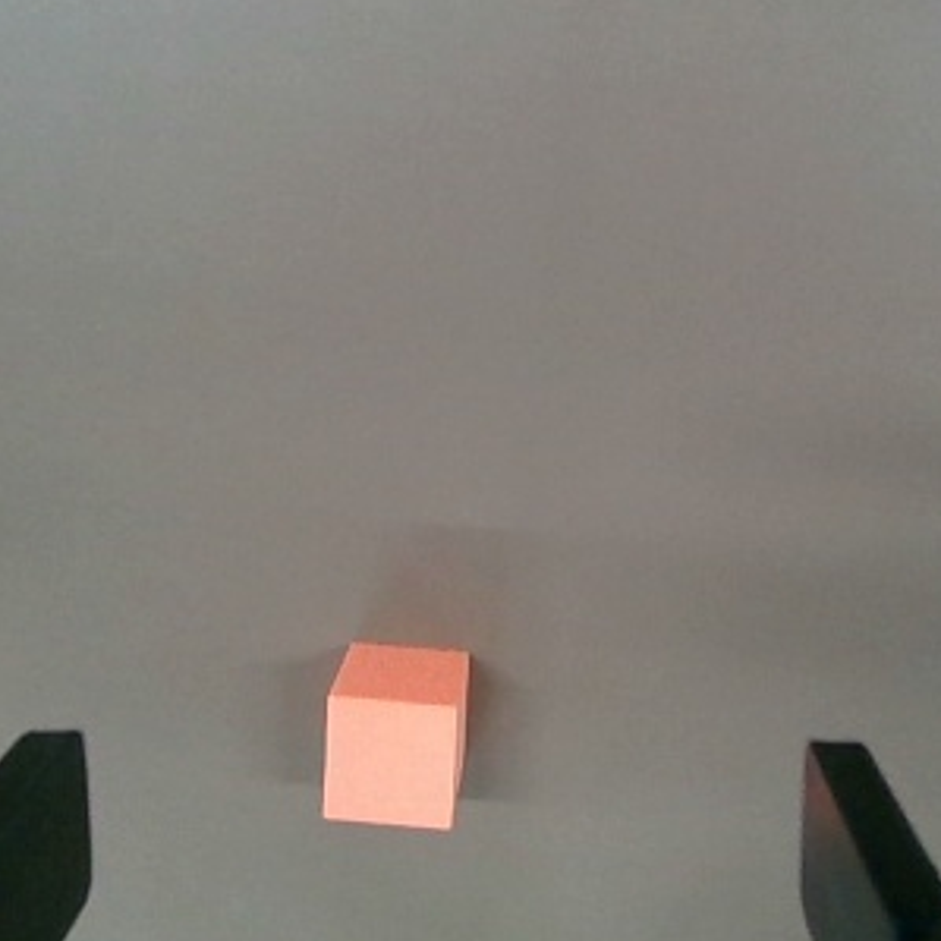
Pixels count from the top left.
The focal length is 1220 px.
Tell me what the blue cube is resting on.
The cube is salmon-orange, not blue; it's on a plain gray surface.
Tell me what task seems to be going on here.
The open gripper seems to be getting ready to pick up a small orange cube.
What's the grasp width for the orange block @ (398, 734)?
2.6 in
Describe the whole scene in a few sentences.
A single salmon-orange cube rests on a plain gray surface, with soft shadows around it. The dark tips of a gripper are visible at the lower left and lower right edges. The rest of the surface in view is empty.
